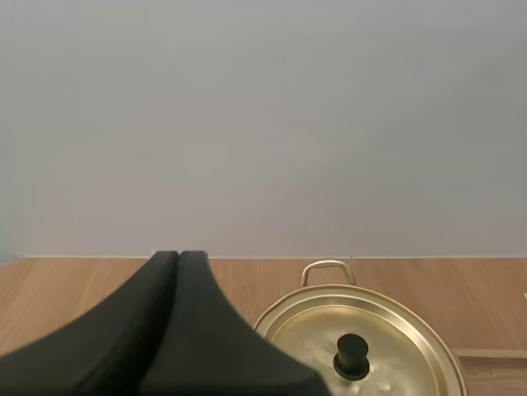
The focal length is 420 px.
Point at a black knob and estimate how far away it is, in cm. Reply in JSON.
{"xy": [351, 364], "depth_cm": 31.9}
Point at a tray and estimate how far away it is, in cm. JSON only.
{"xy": [510, 381], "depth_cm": 38.2}
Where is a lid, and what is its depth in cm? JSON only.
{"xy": [387, 369], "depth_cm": 33.0}
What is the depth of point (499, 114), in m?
0.431
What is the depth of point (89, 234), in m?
0.549
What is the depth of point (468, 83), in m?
0.416
